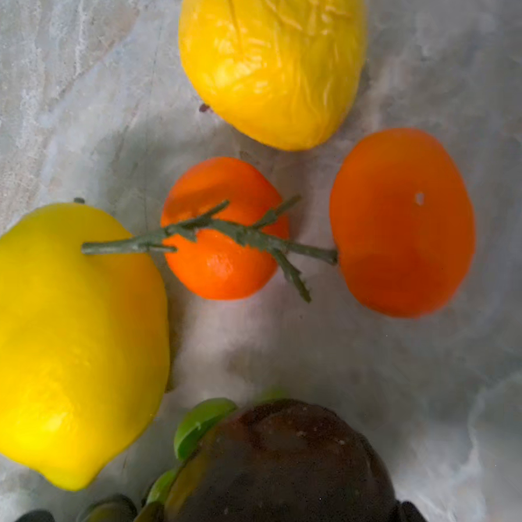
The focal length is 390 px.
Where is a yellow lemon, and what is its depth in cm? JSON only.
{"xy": [271, 12], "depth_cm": 9.0}
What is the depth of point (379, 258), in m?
0.091
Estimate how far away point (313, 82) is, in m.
0.098
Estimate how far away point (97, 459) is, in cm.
12.9
